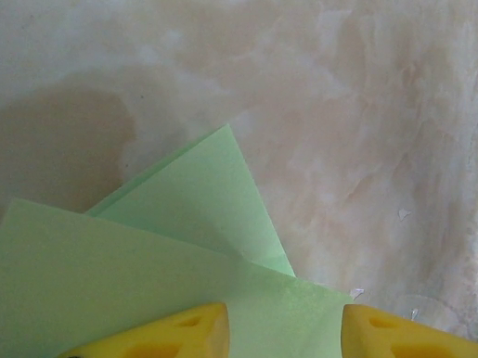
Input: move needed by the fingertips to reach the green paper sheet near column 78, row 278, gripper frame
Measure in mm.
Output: Left: 37mm; up: 29mm; back: 18mm.
